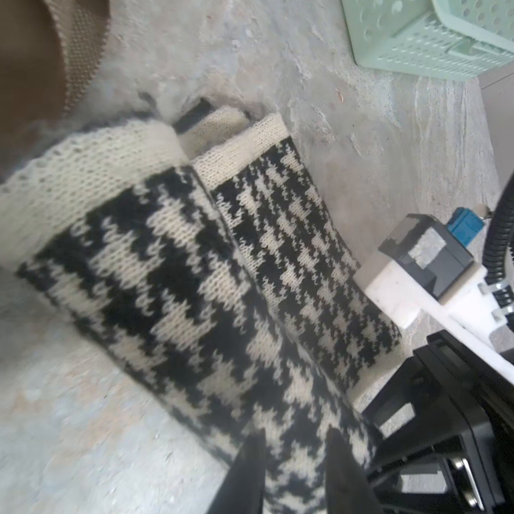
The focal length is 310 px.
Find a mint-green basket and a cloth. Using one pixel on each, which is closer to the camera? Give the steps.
Mint-green basket: pixel (432, 22), depth ≈ 24.2 cm
Cloth: pixel (103, 223), depth ≈ 9.2 cm
Depths: 9.2 < 24.2
Closer: cloth
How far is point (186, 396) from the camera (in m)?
0.113
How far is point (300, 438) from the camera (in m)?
0.132
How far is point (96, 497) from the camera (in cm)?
14.4
